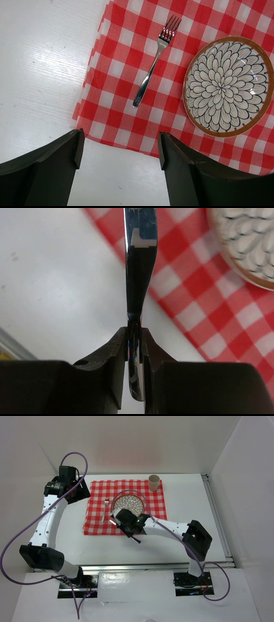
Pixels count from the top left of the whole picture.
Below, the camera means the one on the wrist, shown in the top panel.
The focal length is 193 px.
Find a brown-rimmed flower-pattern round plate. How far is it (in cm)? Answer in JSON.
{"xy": [228, 86], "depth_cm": 41.8}
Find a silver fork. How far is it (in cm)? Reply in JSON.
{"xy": [154, 63], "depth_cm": 38.6}
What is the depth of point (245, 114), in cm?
42.4
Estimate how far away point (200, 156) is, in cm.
9.4
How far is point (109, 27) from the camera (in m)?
0.357
